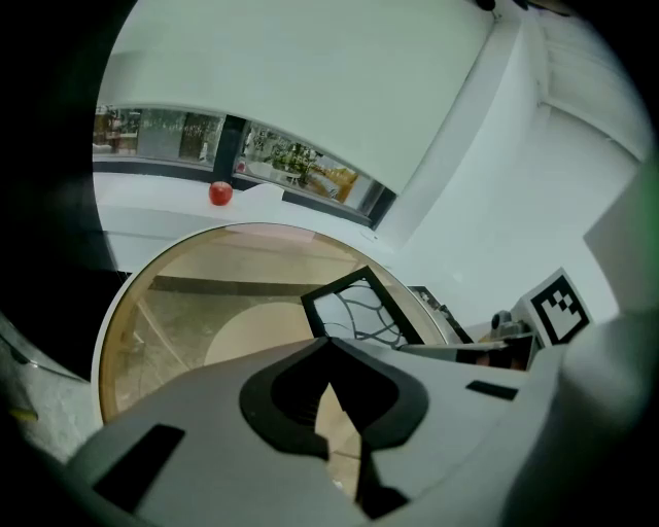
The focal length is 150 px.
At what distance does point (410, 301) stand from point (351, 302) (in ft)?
0.995

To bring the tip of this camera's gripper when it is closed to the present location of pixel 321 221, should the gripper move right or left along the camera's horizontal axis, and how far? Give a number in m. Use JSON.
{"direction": "left", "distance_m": 0.040}

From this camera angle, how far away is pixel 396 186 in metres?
0.777

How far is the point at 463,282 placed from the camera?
1213 millimetres

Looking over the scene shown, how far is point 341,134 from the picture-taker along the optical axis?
1.675 feet

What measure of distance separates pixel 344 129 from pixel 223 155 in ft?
1.551

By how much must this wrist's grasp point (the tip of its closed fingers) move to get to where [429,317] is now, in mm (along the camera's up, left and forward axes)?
(-98, -268, 257)

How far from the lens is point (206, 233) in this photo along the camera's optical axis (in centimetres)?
23.5

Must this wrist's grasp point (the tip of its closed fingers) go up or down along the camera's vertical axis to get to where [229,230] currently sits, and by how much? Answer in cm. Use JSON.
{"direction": "up", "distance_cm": 12.0}

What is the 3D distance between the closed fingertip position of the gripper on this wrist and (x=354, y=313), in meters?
0.091

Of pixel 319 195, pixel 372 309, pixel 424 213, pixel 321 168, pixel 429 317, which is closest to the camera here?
pixel 372 309

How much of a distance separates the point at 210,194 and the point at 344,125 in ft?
1.791

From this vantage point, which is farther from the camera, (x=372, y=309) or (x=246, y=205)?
(x=246, y=205)

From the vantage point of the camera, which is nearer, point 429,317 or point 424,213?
point 429,317

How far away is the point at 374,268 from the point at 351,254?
8.3 centimetres

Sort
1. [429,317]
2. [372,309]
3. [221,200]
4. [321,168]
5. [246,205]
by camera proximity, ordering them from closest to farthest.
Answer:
[372,309]
[429,317]
[221,200]
[246,205]
[321,168]

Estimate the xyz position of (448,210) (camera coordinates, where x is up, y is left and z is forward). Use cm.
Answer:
(31.2, -71.9, 77.4)

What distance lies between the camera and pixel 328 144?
52.4 cm

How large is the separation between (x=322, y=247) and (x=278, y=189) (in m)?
0.259

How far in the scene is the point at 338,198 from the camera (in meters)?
1.008

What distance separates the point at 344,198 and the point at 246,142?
0.683 meters

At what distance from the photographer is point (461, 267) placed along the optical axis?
1227 millimetres

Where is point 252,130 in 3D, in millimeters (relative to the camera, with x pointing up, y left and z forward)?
(534, 306, 477)

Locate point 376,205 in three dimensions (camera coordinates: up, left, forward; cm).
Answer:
(38.6, -32.2, 99.1)

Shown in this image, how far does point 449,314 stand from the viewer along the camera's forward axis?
130.5 cm

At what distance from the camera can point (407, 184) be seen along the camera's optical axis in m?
0.807
